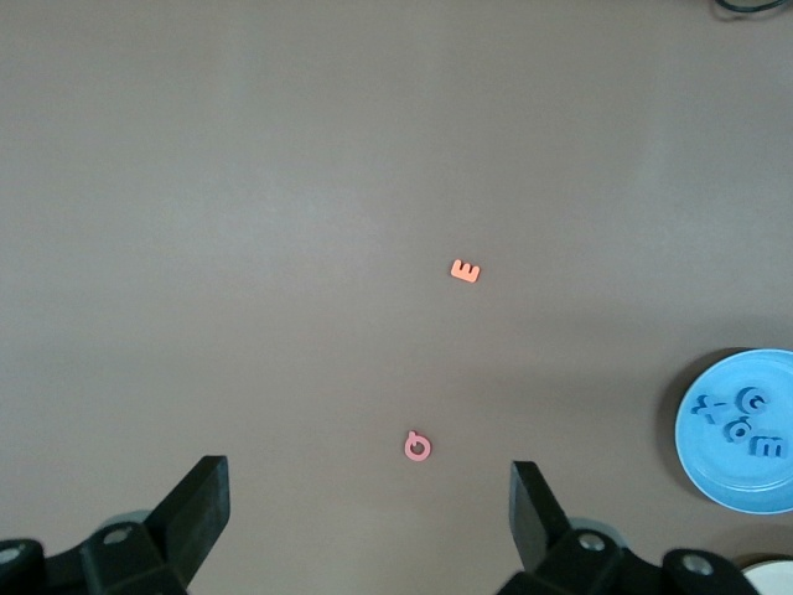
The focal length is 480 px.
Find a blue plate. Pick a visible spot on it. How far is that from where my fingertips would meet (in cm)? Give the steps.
Where the fingertips would meet: pixel (370, 484), depth ~ 16.4 cm
Blue plate: pixel (730, 479), depth ~ 58.0 cm
Forward = object depth - fingertip depth = 58.0 - 16.4 = 41.6 cm
Right of the fingertips ~ 41.3 cm
Down from the fingertips ~ 15.3 cm
Straight-line distance = sqrt(forward**2 + right**2 + down**2) = sqrt(41.6**2 + 41.3**2 + 15.3**2) = 60.6 cm
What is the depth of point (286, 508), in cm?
63.7
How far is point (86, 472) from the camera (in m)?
0.656
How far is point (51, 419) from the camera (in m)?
0.654
